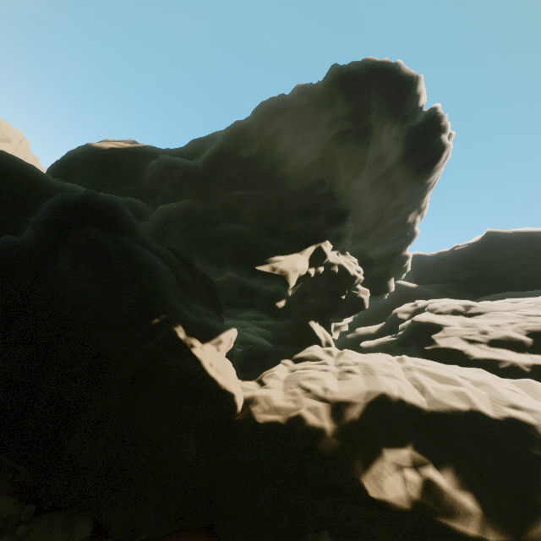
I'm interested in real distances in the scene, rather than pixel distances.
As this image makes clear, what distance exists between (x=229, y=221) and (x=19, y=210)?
9.54 m

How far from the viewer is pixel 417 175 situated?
23859 mm

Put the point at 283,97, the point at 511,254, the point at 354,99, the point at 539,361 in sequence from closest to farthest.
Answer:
the point at 539,361 < the point at 354,99 < the point at 283,97 < the point at 511,254

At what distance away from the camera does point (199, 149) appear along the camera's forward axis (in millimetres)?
32906

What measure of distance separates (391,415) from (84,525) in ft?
31.9

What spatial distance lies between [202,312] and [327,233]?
31.2 feet

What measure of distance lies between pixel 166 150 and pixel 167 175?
445 inches

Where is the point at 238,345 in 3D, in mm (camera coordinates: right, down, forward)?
(-2873, 6780, 24516)

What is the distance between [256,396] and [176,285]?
5.13 meters

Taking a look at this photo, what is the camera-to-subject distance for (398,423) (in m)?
8.75

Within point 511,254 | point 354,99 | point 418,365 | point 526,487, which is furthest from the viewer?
point 511,254

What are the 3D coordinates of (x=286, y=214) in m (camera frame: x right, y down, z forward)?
(0.90, -3.22, 15.52)

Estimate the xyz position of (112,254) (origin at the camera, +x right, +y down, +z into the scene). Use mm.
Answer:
(-4631, -459, 7945)

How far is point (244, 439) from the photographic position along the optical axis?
8711 millimetres

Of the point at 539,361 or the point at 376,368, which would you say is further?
the point at 539,361

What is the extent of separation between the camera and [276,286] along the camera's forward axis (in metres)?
13.1

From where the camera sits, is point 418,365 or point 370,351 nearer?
point 418,365

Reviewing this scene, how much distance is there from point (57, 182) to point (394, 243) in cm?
2948

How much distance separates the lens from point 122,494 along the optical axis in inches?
329

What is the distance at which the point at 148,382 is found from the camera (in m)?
9.20

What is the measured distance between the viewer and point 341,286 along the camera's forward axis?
16.7 meters

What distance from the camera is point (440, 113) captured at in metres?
24.2

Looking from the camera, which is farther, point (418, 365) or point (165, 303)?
point (418, 365)
